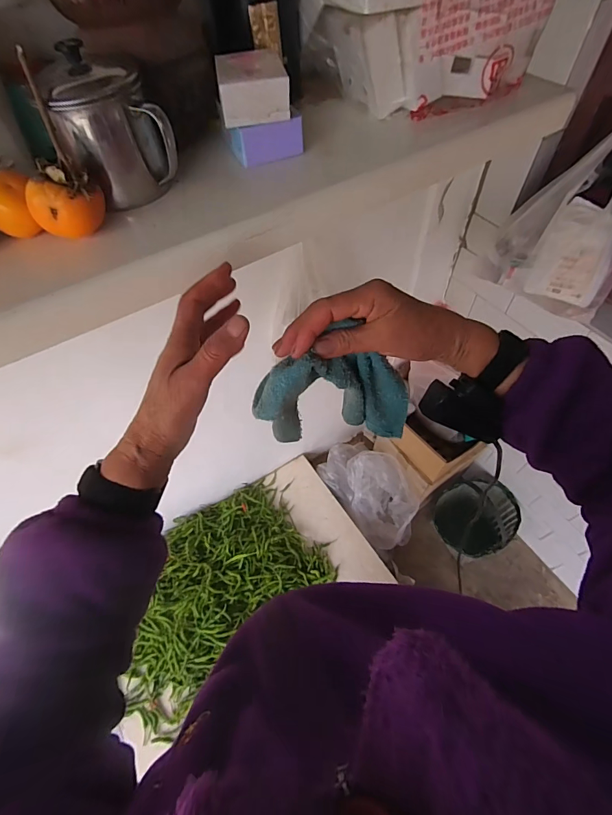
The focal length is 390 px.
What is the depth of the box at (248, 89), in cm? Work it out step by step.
Edge pixels: (248, 51), (258, 124)
Actual size: about 7.6 cm
Size in pixels = sqrt((258 - 248)^2 + (124 - 51)^2) = 74 px
Distance from the camera = focal length * actual size / size in pixels = 390 * 7.6 / 74 = 40.1 cm
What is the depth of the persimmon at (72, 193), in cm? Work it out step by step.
Edge pixels: (15, 49), (105, 212)
Actual size: about 15.3 cm
Size in pixels = sqrt((105 - 15)^2 + (212 - 49)^2) = 186 px
Distance from the camera = focal length * actual size / size in pixels = 390 * 15.3 / 186 = 32.1 cm
